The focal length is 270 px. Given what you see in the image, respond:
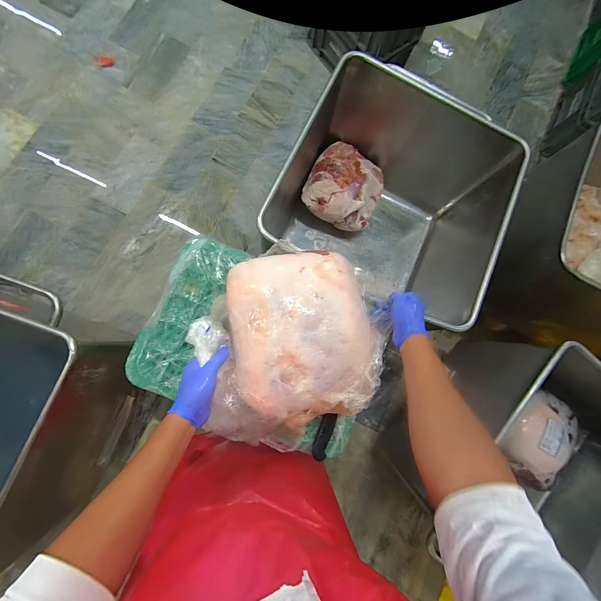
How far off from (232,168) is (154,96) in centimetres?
53.2

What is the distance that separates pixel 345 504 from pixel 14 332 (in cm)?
154.7

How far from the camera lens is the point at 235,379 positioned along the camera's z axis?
0.50 m

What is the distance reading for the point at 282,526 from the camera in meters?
0.31

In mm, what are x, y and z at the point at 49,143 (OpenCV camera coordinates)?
(-1202, -750, 1306)

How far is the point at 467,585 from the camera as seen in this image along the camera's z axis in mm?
243

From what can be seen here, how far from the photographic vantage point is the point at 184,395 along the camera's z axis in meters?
0.45

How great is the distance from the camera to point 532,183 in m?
1.13

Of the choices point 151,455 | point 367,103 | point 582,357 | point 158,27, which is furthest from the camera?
point 158,27

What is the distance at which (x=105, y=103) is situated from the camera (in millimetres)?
1355

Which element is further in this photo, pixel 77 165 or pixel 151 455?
pixel 77 165

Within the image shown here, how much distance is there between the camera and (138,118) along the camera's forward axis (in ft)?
4.54

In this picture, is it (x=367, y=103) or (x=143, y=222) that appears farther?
(x=143, y=222)

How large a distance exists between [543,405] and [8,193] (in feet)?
7.77

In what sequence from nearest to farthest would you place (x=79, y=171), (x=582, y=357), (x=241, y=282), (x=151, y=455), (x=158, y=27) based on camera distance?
(x=151, y=455) < (x=241, y=282) < (x=582, y=357) < (x=79, y=171) < (x=158, y=27)

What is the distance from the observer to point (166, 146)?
4.559 feet

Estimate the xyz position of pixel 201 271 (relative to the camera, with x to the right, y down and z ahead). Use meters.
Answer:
(-0.227, -0.065, 0.623)

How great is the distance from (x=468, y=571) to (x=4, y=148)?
2088mm

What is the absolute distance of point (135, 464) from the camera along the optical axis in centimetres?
37.6

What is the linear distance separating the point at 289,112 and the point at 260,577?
67.77 inches

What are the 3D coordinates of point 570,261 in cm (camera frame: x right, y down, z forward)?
(107.9, -15.4, 108.9)

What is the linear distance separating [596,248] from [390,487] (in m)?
1.29

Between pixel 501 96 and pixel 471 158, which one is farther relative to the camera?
pixel 501 96
